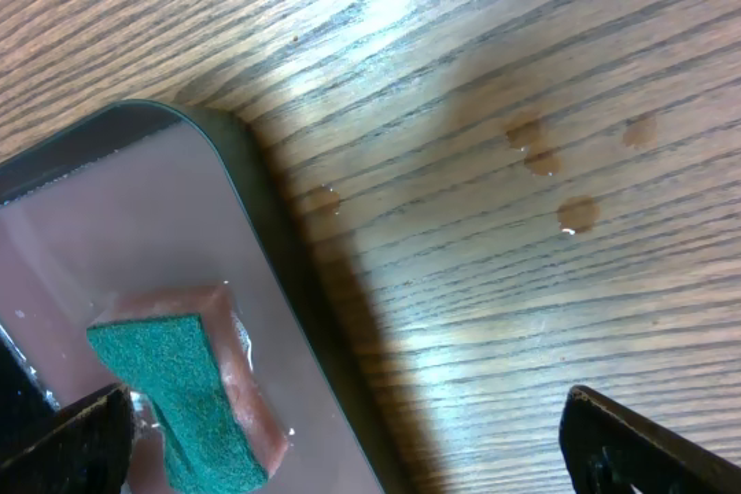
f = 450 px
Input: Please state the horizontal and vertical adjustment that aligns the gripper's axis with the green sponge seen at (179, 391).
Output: In the gripper's own frame, pointing the fingers straight at the green sponge seen at (179, 391) calls for a shift of 6.8 cm left and 5.8 cm down.
